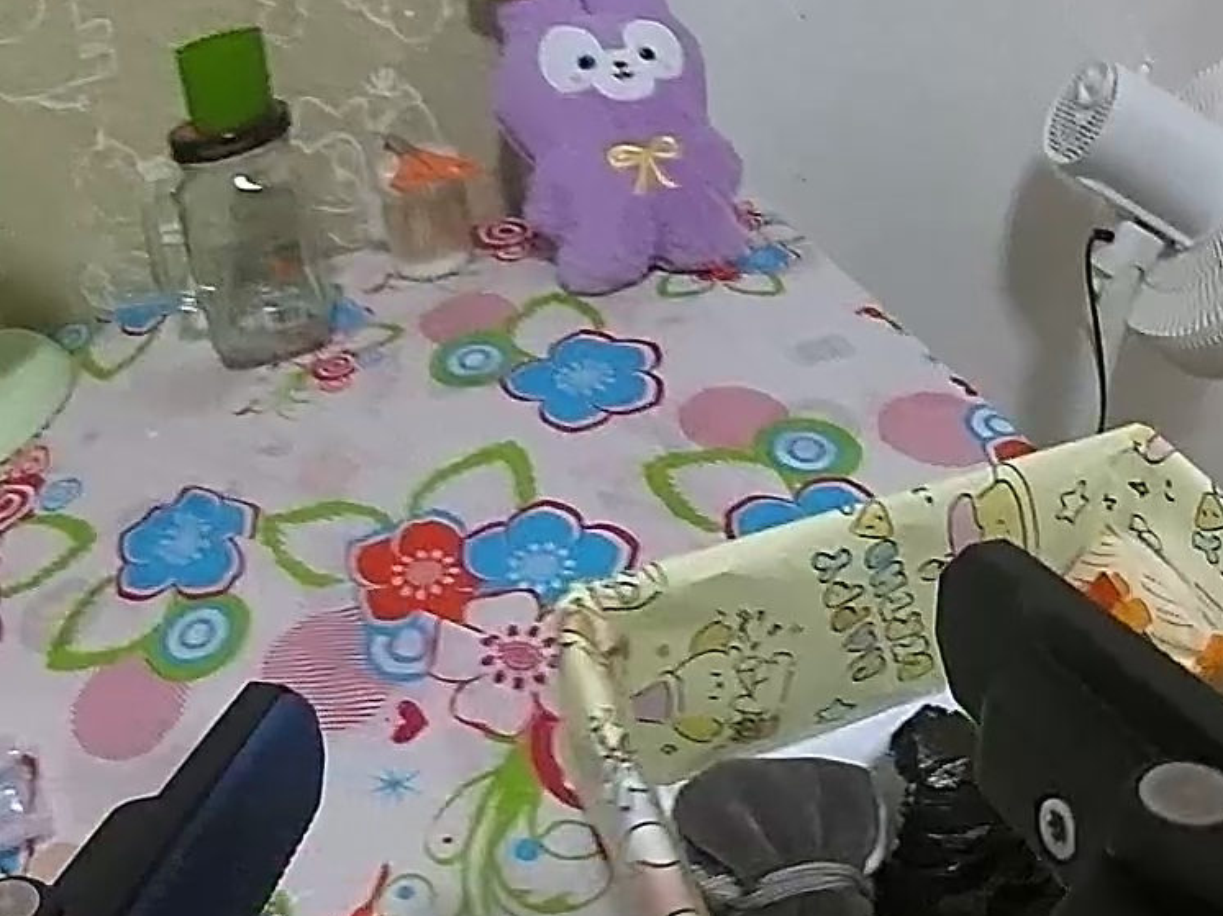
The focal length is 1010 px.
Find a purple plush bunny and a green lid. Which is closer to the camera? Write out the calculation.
Purple plush bunny: pixel (617, 131), depth ≈ 58.2 cm
Green lid: pixel (225, 81), depth ≈ 46.9 cm
Comparison: 46.9 < 58.2
Closer to the camera: green lid
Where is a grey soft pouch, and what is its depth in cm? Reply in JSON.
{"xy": [781, 836], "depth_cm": 24.7}
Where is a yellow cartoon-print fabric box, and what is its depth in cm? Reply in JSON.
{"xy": [854, 631], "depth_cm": 29.0}
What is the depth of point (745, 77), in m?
0.73
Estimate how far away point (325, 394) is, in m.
0.52
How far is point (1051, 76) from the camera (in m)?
0.84
